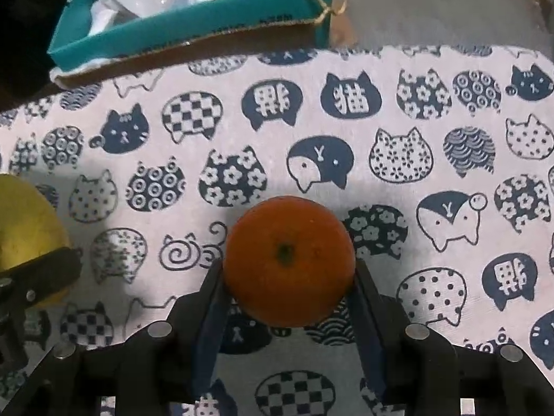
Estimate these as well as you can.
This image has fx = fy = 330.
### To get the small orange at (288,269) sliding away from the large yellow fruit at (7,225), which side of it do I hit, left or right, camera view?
left

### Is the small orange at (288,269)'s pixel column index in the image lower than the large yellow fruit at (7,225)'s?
no

